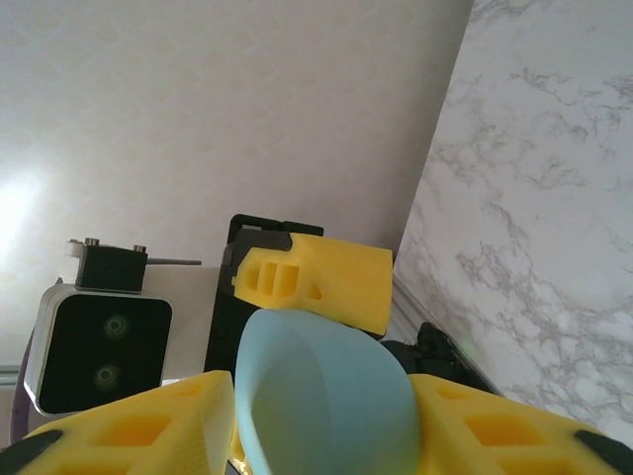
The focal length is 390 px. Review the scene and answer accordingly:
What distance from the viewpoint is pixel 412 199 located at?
795 millimetres

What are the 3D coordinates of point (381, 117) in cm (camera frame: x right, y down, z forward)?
(11.6, -22.1, 70.9)

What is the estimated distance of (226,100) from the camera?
0.621 metres

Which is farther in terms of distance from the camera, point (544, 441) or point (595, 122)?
point (595, 122)

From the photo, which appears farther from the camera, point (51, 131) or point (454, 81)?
point (454, 81)

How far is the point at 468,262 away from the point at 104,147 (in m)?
0.582

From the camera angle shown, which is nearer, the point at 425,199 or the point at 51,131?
the point at 51,131

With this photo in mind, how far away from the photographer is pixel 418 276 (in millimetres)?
686

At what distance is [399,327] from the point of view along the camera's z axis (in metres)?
0.725

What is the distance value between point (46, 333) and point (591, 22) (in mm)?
552

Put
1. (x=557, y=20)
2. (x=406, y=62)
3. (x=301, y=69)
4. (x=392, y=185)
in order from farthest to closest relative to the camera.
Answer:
(x=392, y=185), (x=406, y=62), (x=301, y=69), (x=557, y=20)

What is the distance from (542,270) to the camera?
1.467 feet

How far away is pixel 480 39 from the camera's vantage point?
1.918 feet

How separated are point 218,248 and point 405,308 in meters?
0.362

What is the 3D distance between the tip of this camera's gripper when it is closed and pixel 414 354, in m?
0.497

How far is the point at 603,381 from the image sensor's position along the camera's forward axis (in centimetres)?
37.0

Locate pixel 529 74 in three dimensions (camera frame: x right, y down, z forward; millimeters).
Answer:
(270, -208, 490)

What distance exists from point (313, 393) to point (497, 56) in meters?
0.610

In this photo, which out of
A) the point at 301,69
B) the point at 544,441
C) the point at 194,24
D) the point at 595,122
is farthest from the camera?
the point at 301,69

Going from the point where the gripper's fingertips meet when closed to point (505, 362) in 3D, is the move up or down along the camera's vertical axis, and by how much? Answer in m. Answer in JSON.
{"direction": "down", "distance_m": 0.123}

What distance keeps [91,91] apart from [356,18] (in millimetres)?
428

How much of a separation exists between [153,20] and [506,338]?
2.142 ft

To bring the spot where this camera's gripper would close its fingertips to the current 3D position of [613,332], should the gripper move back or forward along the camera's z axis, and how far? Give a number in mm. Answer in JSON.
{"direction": "forward", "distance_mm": 273}

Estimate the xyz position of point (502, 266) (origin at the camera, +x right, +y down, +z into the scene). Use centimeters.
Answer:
(24.2, 3.8, 50.4)

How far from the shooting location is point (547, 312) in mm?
435

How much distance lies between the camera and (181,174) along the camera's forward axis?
2.115 feet

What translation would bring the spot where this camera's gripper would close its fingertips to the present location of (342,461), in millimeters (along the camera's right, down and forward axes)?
(3, 4, -25)
